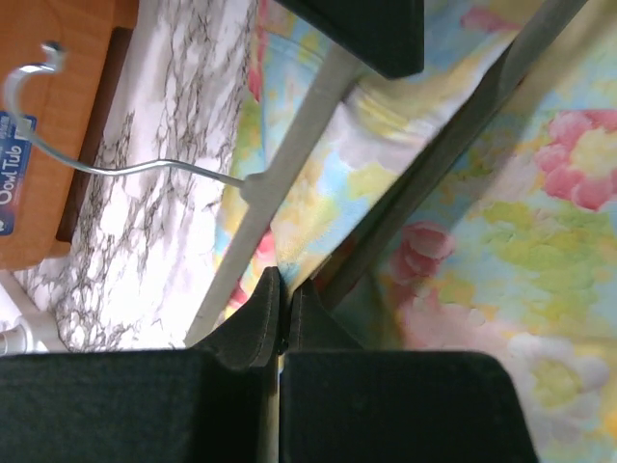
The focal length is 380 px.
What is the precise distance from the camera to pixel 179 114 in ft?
1.024

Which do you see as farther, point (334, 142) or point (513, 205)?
point (513, 205)

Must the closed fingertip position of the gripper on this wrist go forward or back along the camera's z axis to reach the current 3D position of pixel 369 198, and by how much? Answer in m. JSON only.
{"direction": "back", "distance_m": 0.020}

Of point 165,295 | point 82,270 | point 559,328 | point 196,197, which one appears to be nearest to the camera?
point 559,328

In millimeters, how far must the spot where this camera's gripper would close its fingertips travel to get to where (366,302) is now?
71

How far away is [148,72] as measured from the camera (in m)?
0.333

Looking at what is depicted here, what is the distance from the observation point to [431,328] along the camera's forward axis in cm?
18.4

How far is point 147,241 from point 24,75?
15.9 centimetres

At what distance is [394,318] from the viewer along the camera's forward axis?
0.645 feet

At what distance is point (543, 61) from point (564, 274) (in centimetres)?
9.3

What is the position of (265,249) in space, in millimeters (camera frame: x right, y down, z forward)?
(-19, 6, 160)

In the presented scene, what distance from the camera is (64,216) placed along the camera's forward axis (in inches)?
16.17

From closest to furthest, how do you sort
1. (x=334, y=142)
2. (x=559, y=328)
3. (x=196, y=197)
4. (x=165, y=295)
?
(x=334, y=142) → (x=559, y=328) → (x=196, y=197) → (x=165, y=295)

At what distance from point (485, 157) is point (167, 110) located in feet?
0.856

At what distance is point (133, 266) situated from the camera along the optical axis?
0.357m

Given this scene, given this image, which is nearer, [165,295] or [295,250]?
[295,250]

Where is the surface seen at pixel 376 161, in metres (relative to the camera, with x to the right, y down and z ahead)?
(0.023, -0.026, 0.130)

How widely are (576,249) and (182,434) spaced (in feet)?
0.572

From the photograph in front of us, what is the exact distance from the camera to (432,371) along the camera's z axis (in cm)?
3.3

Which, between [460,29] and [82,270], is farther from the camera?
[82,270]

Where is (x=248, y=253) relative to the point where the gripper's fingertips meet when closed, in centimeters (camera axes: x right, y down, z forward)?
(-2.1, -1.1, 1.8)

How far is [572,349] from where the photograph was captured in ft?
0.525

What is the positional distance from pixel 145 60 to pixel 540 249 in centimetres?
34.5

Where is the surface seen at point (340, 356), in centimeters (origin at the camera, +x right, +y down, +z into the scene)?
(0.3, 1.1, 3.4)

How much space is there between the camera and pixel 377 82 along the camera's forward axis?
136mm

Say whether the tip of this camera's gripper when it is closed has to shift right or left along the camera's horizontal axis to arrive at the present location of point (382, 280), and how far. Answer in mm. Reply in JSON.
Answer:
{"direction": "right", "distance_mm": 44}

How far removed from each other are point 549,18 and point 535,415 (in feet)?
0.541
